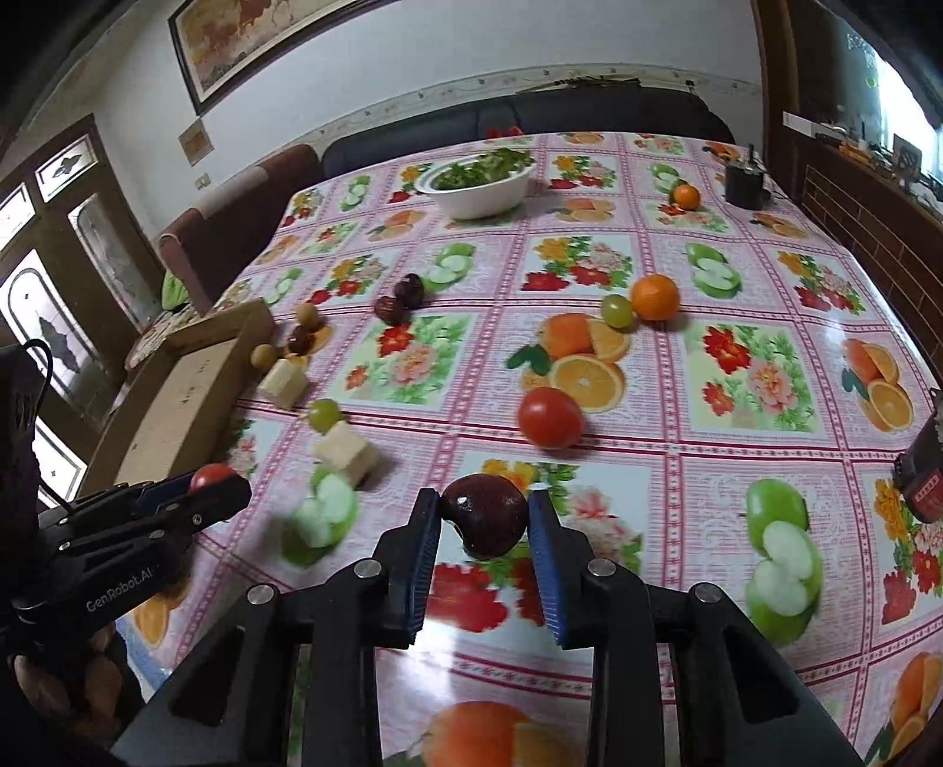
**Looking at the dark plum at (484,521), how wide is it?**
25 millimetres

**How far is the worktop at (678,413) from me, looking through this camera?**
184 millimetres

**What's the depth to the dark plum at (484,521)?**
113 millimetres

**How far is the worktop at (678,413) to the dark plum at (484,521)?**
136 millimetres

